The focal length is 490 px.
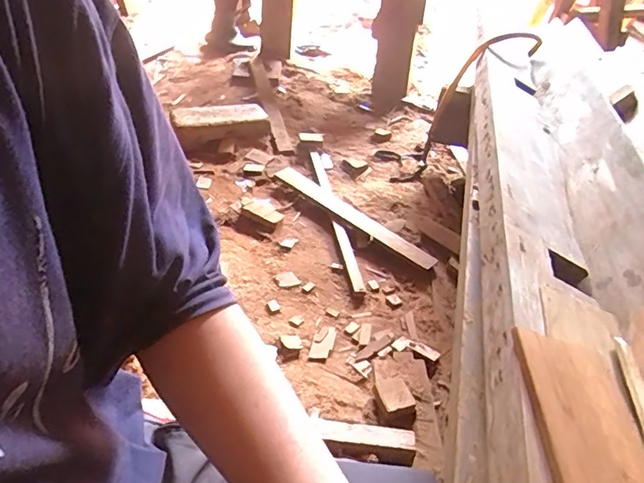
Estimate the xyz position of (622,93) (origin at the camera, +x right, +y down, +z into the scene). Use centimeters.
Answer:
(58.2, -28.6, 91.2)

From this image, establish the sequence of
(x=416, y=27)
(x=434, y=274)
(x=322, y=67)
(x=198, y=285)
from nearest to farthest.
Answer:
(x=198, y=285) < (x=434, y=274) < (x=416, y=27) < (x=322, y=67)

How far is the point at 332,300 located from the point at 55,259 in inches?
30.77

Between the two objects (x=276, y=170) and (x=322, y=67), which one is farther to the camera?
(x=322, y=67)

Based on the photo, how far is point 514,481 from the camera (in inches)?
15.66

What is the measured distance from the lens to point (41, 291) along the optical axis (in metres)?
0.247

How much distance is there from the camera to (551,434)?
0.409 m

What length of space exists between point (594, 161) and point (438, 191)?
535mm

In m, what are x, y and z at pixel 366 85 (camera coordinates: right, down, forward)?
(0.163, -0.573, 1.761)

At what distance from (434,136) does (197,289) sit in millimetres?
1182

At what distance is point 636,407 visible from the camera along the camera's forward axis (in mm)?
470

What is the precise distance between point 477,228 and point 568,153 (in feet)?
1.004

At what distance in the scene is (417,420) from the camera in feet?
2.657

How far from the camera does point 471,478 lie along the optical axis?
0.436 metres

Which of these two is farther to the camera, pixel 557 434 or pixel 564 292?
pixel 564 292

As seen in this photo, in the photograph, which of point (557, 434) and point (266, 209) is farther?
point (266, 209)

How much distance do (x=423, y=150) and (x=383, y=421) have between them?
90.9 cm

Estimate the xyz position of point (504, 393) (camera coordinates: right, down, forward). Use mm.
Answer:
(174, 145, 462)

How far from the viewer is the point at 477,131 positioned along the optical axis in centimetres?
93.8

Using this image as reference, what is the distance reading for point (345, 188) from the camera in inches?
52.19

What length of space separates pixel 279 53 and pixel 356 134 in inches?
27.13

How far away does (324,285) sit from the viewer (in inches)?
41.27

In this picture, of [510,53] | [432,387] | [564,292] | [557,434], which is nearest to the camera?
[557,434]
